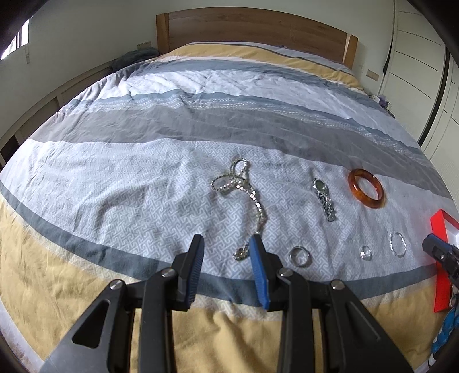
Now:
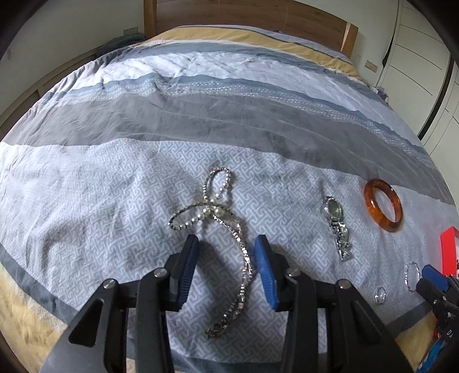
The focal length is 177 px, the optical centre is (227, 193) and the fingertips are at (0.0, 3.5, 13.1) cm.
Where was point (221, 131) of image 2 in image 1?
[239, 136]
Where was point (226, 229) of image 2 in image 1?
[245, 192]
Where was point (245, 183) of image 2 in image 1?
[257, 168]
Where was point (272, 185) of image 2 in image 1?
[275, 170]
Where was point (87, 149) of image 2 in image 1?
[134, 146]
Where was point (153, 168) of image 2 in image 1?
[195, 157]
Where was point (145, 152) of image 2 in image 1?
[186, 148]
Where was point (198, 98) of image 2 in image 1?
[219, 112]
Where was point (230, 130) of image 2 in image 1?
[246, 135]
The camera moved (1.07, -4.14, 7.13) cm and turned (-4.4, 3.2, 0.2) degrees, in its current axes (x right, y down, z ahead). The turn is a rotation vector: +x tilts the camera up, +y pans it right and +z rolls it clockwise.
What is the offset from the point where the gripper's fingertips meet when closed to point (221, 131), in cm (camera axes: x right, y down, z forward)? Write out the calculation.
In image 1: (239, 136)
Lens distortion: too large to triangulate
Depth by eye ≈ 19.2 cm
Right of the camera ≈ -0.6 cm
Down from the camera ≈ -7.0 cm
From the fingertips = (right, down, depth) - fingertips = (-0.6, -7.0, 19.2) - (0.0, 3.5, 13.1) = (-0.6, -10.5, 6.1) cm
Between the fingers? no
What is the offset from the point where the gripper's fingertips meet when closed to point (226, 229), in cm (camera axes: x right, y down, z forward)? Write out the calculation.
In image 1: (245, 192)
Lens distortion: small
With the camera's turn undone = (245, 192) rotated by (4.4, -3.2, -0.2) degrees = (235, 178)
Shift in y = 178 - 229 = -51 px
Pixels from centre = 178 - 193 = -15 px
Depth = (focal length · move down - pixels from centre · move ahead) / shift = (177 · (-4.14) - (-15) · 7.13) / (-51) = (-732.78 - (-106.95)) / (-51) = -625.83 / (-51) = 12.3 cm
Right of the camera = (x - centre x) · depth / focal length = (226 - 227) · 12.3 / 177 = -0.1 cm
Down from the camera = (y - centre y) · depth / focal length = (229 - 193) · 12.3 / 177 = 2.5 cm
From the fingertips = (right, down, depth) - fingertips = (-0.1, 2.5, 12.3) - (0.0, 3.5, 13.1) = (-0.1, -1.0, -0.8) cm
Between the fingers? maybe
